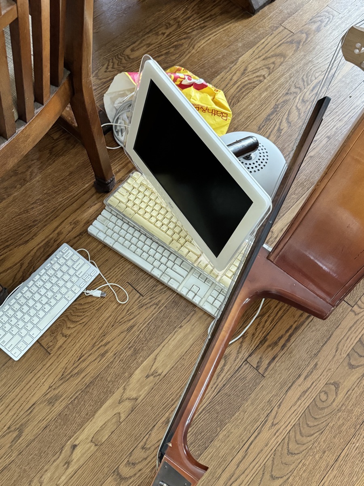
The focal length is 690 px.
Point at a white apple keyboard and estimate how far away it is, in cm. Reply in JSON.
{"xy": [161, 243], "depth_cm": 158.9}
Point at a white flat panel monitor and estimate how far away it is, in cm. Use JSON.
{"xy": [192, 168], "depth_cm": 136.7}
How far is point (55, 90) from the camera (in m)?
1.475
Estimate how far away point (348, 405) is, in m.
1.556
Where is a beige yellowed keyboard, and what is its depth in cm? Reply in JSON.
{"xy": [162, 223], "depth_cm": 157.7}
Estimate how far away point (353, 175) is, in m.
1.304
